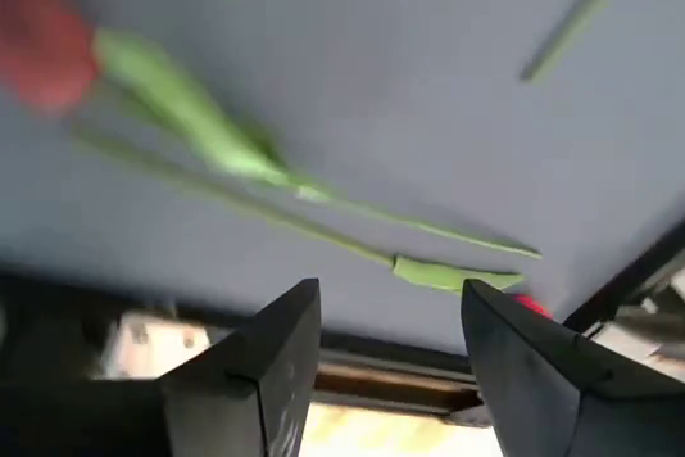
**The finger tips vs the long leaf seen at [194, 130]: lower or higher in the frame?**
lower

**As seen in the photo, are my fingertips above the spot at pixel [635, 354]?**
yes

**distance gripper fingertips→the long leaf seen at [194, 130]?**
roughly 14.8 cm

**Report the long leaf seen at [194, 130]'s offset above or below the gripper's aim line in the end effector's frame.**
2.9 cm up

